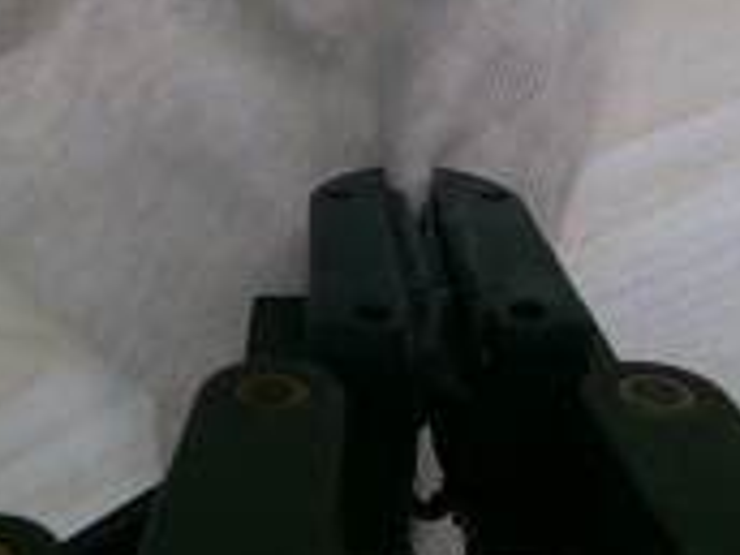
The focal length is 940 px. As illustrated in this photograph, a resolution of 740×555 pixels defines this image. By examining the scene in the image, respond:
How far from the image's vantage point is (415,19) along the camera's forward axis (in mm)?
105

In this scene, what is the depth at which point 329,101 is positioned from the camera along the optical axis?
109mm

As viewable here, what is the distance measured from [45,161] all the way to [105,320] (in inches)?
0.94

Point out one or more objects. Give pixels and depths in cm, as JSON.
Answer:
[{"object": "beige sock", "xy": [234, 92], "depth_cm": 10.7}]

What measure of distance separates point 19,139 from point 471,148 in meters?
0.06

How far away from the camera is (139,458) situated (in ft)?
0.45

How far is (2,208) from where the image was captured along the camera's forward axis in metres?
0.13

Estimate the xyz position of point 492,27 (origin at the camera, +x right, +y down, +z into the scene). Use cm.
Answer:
(1.4, -2.8, 10.4)

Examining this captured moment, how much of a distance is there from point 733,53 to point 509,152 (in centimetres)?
4.2

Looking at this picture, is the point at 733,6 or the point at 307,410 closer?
the point at 307,410

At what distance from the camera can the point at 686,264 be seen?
0.448 ft

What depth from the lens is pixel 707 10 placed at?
0.425 feet

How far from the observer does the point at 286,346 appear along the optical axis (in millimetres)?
91

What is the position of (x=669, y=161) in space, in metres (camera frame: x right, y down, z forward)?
(0.042, -0.017, 0.133)

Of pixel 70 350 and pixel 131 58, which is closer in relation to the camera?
pixel 131 58

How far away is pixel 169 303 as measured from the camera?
4.67 inches

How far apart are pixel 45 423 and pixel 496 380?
0.263 ft

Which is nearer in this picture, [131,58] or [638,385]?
[638,385]
